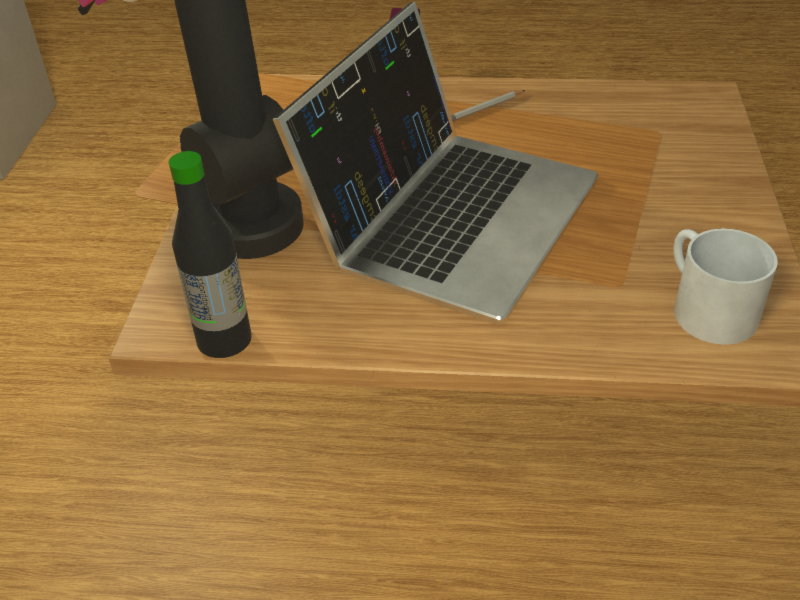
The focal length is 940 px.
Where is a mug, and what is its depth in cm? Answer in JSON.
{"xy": [716, 298], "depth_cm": 95.3}
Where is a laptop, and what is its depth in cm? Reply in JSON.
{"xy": [422, 182], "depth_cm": 120.3}
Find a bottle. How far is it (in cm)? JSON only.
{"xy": [207, 264], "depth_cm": 91.3}
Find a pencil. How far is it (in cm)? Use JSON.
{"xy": [485, 105], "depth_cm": 135.1}
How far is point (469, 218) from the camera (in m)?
1.14
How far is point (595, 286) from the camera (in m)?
1.06
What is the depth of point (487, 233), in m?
1.12
